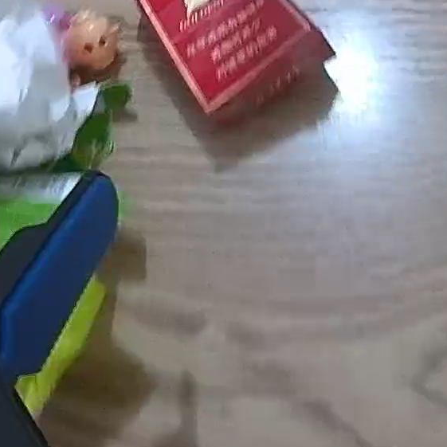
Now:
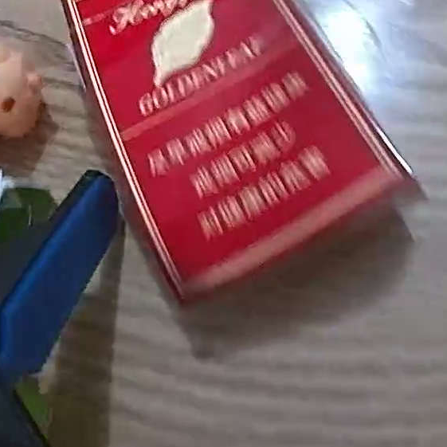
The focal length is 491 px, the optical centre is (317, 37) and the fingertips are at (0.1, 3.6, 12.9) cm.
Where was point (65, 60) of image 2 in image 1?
[128, 24]
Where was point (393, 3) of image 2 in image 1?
out of view
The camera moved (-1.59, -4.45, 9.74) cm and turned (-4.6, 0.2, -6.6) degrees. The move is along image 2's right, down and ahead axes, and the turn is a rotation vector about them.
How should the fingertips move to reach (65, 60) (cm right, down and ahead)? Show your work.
Same point in image 1: (128, 24)
Lens distortion: noticeable, but triangulation still works here
With the camera's turn undone = (128, 24) rotated by (4.6, -0.2, 6.6) degrees = (130, -38)
Disparity in y = -38 - 60 = -98 px
Pixels from centre = -38 - 37 = -75 px
Depth = (focal length · move down - pixels from centre · move ahead) / disparity = (491 · (-4.45) - (-75) · 9.74) / (-98) = (-2184.95 - (-730.5)) / (-98) = -1454.45 / (-98) = 14.8 cm
Right of the camera ≈ -8.4 cm
Down from the camera ≈ 0.8 cm
From the fingertips = (right, down, depth) - fingertips = (-8.4, 0.8, 14.8) - (0.1, 3.6, 12.9) = (-8.5, -2.8, 1.9) cm
Between the fingers? no
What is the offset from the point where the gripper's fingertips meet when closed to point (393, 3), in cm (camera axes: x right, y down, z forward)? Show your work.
Same point in image 1: out of view, so can't triangulate
Estimated depth ≈ 15.1 cm
Right of the camera = (x - centre x) · depth / focal length = (393 - 317) · 15.1 / 491 = 2.3 cm
Down from the camera = (y - centre y) · depth / focal length = (3 - 37) · 15.1 / 491 = -1.0 cm
From the fingertips = (right, down, depth) - fingertips = (2.3, -1.0, 15.1) - (0.1, 3.6, 12.9) = (2.2, -4.6, 2.2) cm
Between the fingers? no
